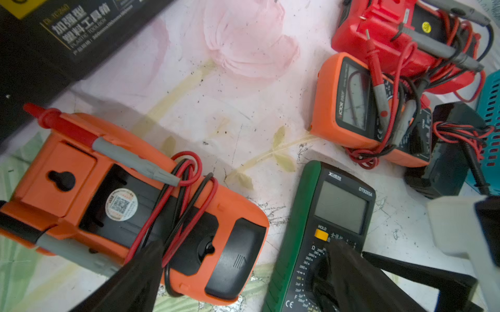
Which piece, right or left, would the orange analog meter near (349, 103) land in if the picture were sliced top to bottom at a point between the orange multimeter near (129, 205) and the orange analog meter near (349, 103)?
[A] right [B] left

A

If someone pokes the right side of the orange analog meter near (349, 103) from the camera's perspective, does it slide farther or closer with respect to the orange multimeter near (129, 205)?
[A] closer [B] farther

A

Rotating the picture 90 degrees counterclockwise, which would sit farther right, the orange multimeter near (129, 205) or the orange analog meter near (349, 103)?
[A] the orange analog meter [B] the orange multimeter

B

